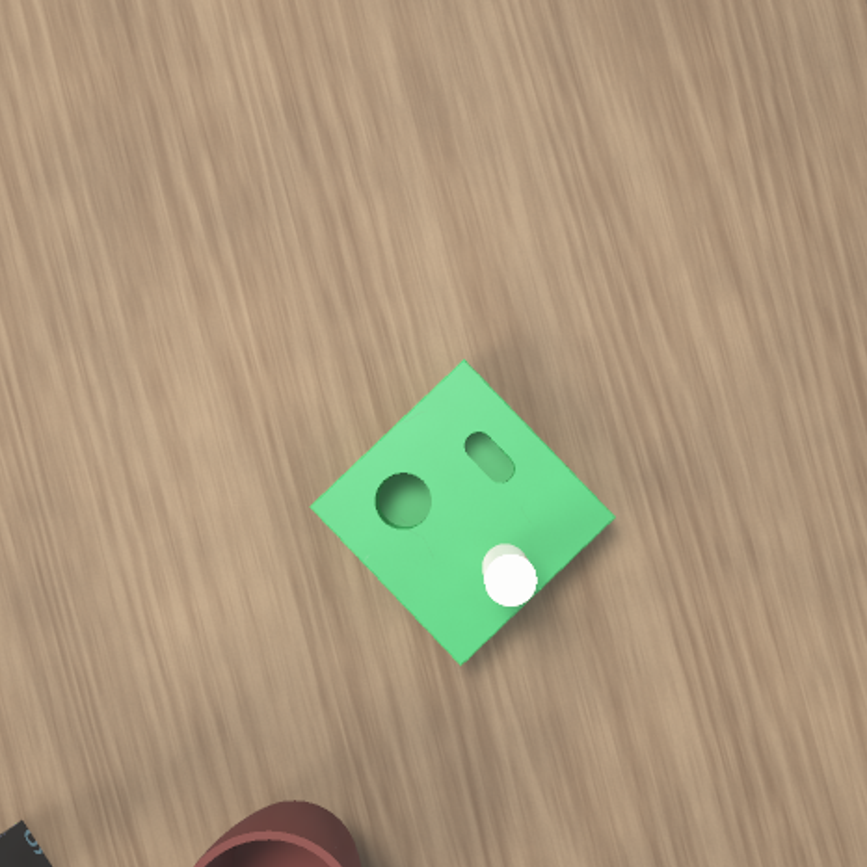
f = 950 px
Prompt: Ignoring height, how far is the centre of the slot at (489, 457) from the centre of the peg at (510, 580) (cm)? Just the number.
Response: 3

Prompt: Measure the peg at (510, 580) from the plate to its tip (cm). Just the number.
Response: 3

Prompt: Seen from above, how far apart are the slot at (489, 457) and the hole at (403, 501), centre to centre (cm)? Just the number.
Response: 3

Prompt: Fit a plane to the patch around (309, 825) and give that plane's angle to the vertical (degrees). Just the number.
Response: 6

